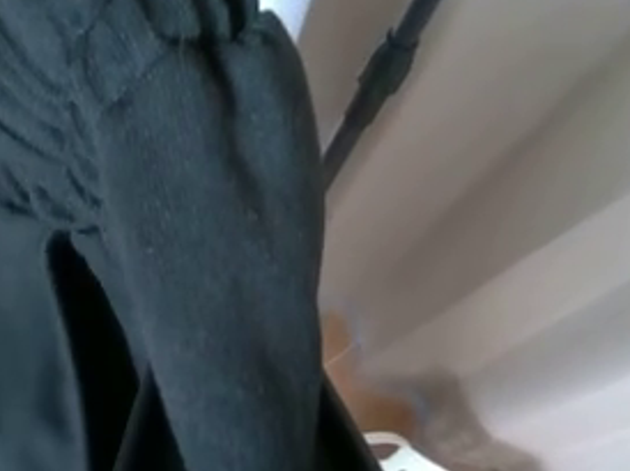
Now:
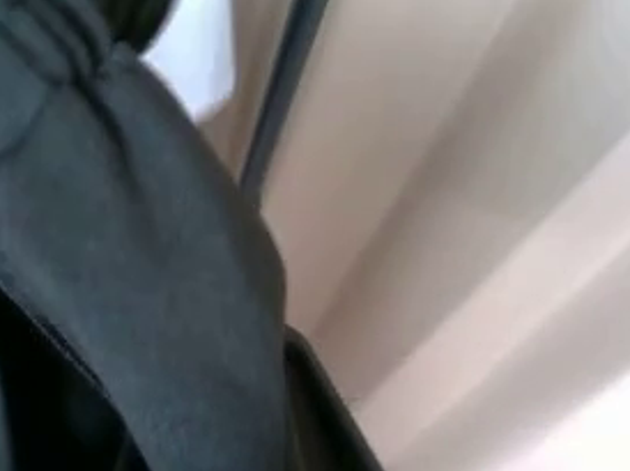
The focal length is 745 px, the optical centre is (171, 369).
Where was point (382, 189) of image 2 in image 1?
[548, 78]
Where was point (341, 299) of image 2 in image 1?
[474, 189]
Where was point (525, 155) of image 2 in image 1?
out of view
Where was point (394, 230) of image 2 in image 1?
[548, 125]
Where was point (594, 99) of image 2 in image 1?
out of view
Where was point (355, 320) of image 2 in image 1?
[482, 214]
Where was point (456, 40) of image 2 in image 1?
out of view
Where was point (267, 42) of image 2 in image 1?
out of view
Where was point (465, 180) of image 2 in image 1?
out of view
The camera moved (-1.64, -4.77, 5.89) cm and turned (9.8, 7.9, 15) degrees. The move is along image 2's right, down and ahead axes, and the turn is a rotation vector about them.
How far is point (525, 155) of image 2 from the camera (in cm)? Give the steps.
Same point in image 1: out of view, so can't triangulate
Estimated depth ≈ 61.7 cm
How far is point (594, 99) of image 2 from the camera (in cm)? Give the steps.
Same point in image 1: out of view, so can't triangulate
Estimated depth ≈ 54.4 cm
